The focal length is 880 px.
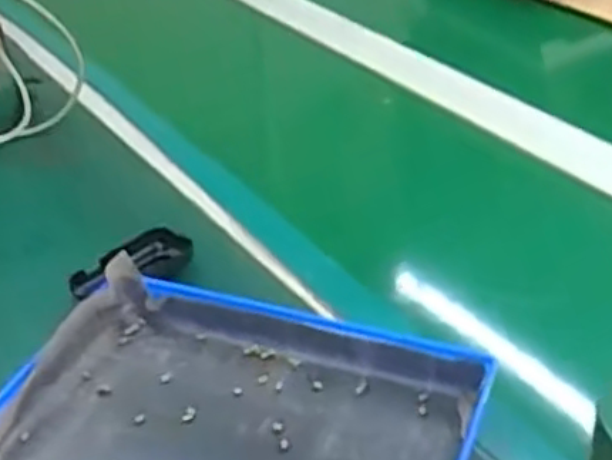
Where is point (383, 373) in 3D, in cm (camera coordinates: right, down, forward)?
(5.9, 10.9, 66.2)

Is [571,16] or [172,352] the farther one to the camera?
[571,16]

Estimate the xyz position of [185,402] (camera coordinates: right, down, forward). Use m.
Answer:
(-0.089, 0.128, 0.655)

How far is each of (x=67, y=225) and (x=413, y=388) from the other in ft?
1.48

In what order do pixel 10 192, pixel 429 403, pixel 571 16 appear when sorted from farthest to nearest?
pixel 571 16
pixel 10 192
pixel 429 403

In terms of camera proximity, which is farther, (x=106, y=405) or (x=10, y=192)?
(x=10, y=192)

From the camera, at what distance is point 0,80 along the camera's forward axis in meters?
1.07

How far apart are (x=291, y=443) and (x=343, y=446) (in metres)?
0.04

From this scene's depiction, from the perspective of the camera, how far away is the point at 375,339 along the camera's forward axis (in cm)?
66.9

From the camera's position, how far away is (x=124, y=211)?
95.3cm

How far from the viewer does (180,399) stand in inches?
25.86

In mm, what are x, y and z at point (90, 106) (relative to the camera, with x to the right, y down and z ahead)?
(-262, -150, 1079)

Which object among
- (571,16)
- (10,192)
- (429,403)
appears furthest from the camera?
(571,16)

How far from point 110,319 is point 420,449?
27.2 centimetres

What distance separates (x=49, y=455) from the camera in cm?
62.0

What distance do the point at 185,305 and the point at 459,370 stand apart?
9.03 inches

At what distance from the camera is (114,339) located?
0.71m

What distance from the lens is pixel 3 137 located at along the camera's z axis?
1.04 metres

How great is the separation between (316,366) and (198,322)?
10.6 centimetres

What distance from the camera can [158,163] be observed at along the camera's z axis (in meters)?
1.05

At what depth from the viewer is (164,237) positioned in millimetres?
815

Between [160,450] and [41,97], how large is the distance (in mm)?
658
